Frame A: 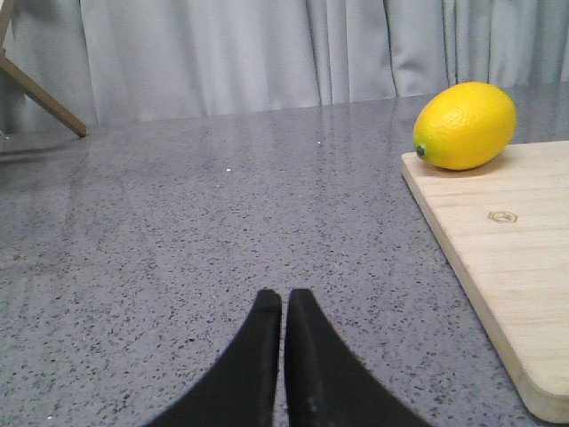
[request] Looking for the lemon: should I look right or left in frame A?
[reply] Right.
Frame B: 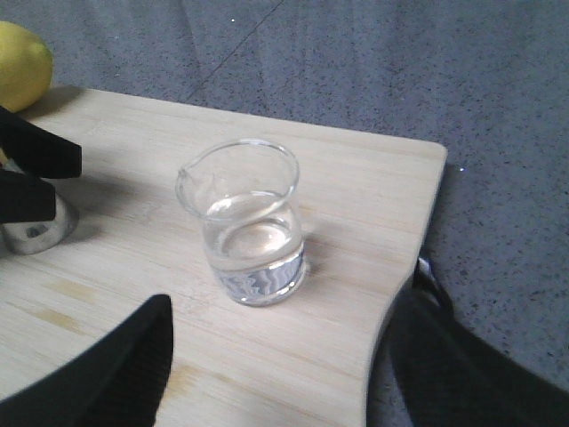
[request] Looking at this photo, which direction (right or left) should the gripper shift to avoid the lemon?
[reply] Right.
